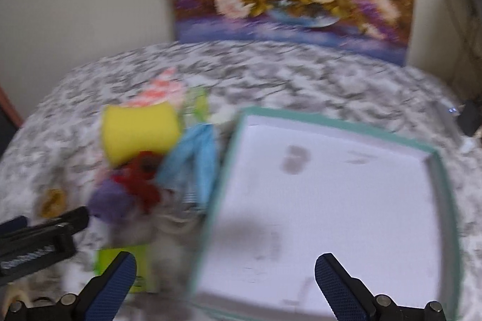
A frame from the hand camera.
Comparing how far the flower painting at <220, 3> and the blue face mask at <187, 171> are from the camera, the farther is the flower painting.
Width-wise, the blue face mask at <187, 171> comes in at 51 mm.
